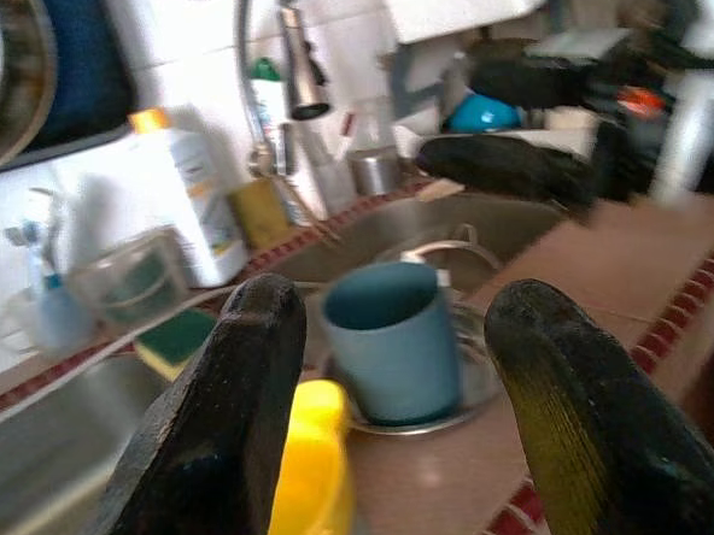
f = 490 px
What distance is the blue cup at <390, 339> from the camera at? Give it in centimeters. 27.5 cm, roughly.
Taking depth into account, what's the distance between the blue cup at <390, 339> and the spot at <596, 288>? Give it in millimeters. About 235 mm.
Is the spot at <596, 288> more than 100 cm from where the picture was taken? no
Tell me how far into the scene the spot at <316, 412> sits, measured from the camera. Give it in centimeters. The spot at <316, 412> sits about 27.6 cm away.
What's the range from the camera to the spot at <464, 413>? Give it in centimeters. The spot at <464, 413> sits about 30.3 cm away.
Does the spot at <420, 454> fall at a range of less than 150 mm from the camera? no
